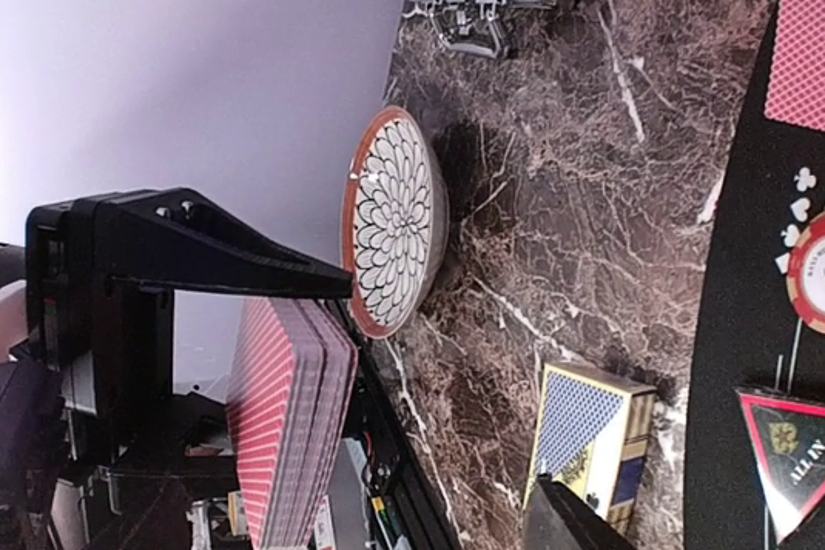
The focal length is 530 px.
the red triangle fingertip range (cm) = 16.3
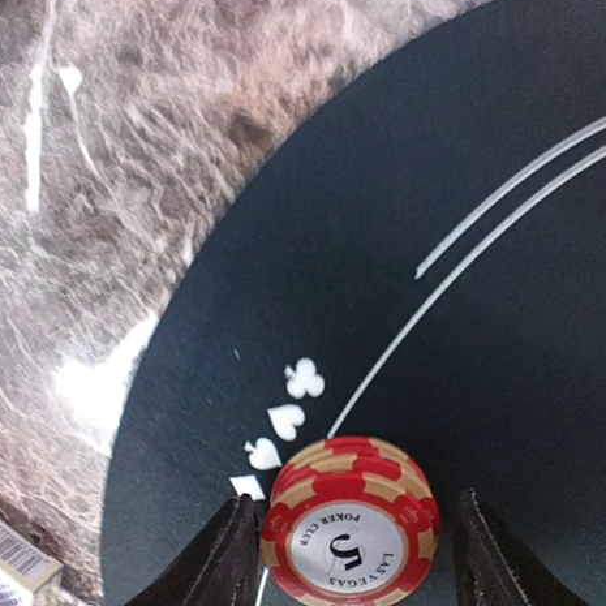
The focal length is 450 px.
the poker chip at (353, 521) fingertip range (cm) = 0.5
